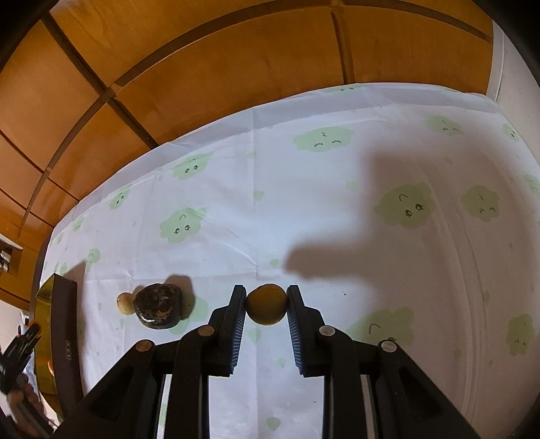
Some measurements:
distance camera to the point at x=420, y=122 (mm) = 183
the small tan fruit at x=124, y=303 to the small brownish-yellow round fruit at x=266, y=304 dist (mm) = 174
nearer of the point at x=318, y=287 and the small tan fruit at x=124, y=303 = point at x=318, y=287
shallower of the small brownish-yellow round fruit at x=266, y=304 and the dark wrinkled fruit at x=159, y=306 = small brownish-yellow round fruit
sensor-to-white tablecloth at x=321, y=209 distance (mm) = 180
closest between the point at x=160, y=229 and the point at x=235, y=332 = point at x=235, y=332
the point at x=398, y=92 z distance from camera (mm) = 213
camera depth of the point at x=305, y=78 (mm) = 251
